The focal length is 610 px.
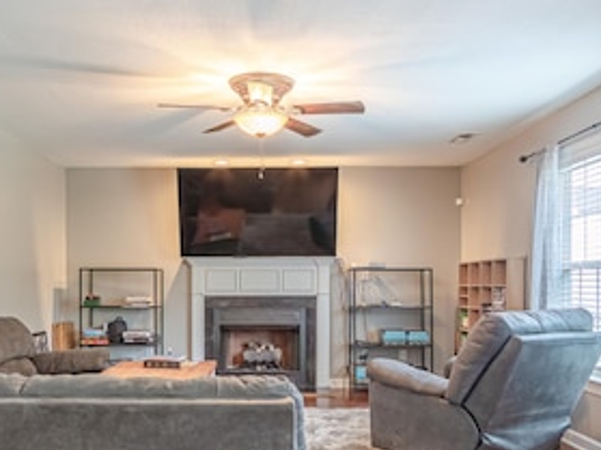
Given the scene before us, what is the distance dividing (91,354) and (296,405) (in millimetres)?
3767

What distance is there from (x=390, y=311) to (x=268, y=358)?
1.56 meters

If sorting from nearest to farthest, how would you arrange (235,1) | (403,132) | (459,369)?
1. (235,1)
2. (459,369)
3. (403,132)

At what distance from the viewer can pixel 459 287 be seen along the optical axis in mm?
7207

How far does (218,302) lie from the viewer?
700cm

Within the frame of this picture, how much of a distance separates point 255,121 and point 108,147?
8.82ft

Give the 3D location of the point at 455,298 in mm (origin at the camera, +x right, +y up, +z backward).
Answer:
(1801, -895, -7337)

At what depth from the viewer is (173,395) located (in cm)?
177

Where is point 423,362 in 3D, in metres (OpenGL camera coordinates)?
(1.41, -1.64, -7.15)

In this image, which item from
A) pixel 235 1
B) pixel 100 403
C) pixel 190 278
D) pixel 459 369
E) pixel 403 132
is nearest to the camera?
pixel 100 403

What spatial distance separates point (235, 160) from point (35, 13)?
3.75 meters

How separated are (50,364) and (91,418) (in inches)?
140

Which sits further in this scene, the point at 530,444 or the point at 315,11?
the point at 530,444

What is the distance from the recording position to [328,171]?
6.91 m

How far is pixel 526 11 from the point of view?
3266 mm

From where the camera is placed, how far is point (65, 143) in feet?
19.0

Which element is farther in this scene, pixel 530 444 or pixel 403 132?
pixel 403 132

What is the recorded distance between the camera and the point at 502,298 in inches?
236

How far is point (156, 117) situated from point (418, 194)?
11.6 feet

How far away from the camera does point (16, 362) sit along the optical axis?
4.50m

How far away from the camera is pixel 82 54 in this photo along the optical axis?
358 centimetres

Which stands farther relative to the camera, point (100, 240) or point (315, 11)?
point (100, 240)

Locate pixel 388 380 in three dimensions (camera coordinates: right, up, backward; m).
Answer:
(0.58, -1.05, -4.06)
